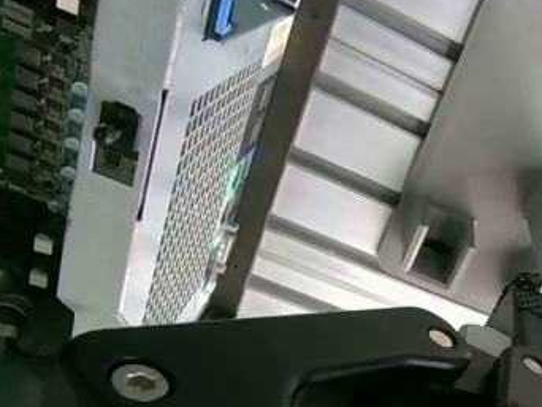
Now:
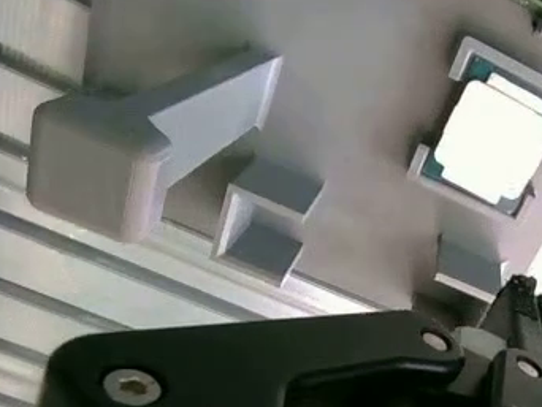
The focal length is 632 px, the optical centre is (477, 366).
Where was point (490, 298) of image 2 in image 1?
out of view
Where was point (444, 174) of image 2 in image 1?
out of view
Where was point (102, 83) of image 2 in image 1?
[417, 194]
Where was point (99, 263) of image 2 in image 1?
hidden
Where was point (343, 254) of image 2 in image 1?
out of view
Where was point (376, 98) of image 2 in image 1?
out of view
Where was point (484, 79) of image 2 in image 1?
out of view
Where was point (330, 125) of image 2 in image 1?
out of view
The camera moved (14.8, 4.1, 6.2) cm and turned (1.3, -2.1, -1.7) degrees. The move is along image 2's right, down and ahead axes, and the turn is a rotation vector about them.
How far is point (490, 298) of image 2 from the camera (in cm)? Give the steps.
In image 1: out of view, so can't triangulate
Depth ≈ 28.6 cm
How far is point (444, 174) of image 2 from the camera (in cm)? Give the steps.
In image 1: out of view, so can't triangulate
Depth ≈ 28.0 cm
